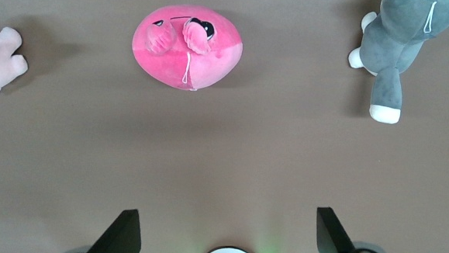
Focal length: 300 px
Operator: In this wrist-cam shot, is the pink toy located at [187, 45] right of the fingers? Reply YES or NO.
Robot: NO
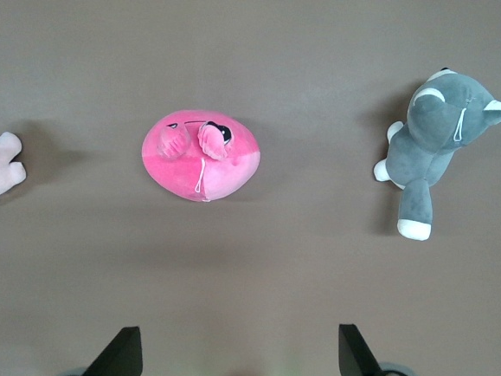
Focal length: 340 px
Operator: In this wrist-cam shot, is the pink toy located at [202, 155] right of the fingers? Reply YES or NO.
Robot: NO
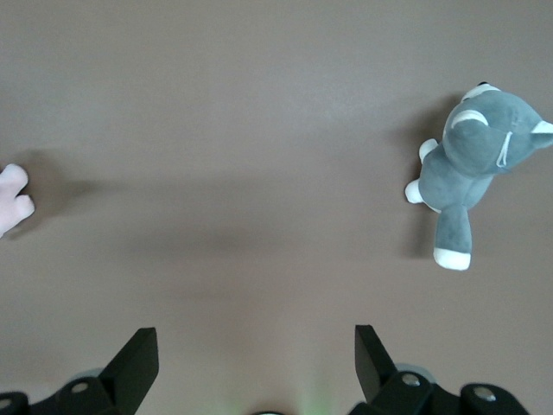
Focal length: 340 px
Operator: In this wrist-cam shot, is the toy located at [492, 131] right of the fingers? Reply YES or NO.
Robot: YES
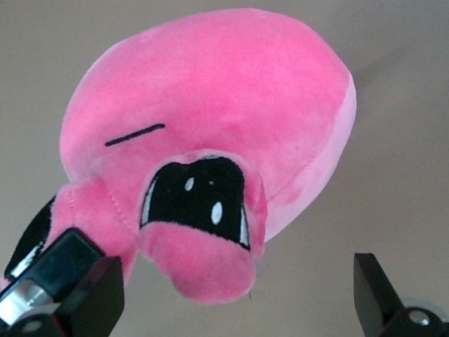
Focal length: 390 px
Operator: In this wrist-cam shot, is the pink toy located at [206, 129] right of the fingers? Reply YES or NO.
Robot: NO
